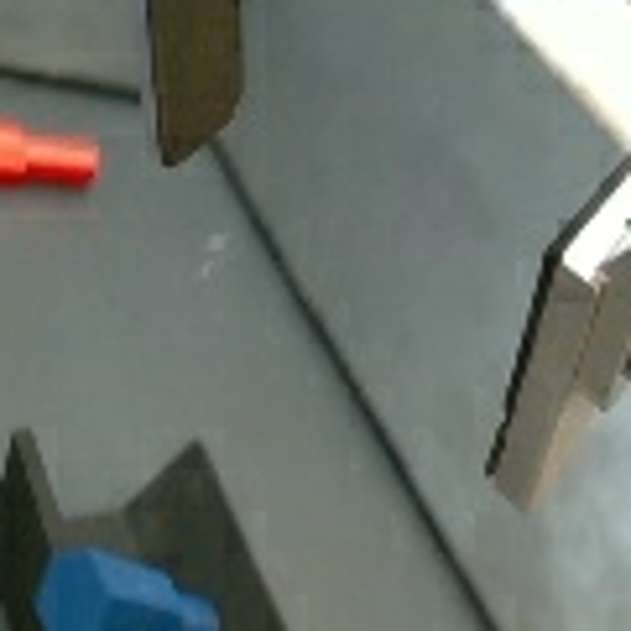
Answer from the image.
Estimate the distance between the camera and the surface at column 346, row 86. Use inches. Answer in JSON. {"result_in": 22.9}
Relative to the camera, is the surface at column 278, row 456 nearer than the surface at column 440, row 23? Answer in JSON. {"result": true}
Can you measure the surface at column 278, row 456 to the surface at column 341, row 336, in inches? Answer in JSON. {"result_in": 3.8}
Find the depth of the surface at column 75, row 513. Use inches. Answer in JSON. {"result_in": 13.2}
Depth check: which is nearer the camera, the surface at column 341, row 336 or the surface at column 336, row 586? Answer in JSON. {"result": "surface at column 336, row 586"}
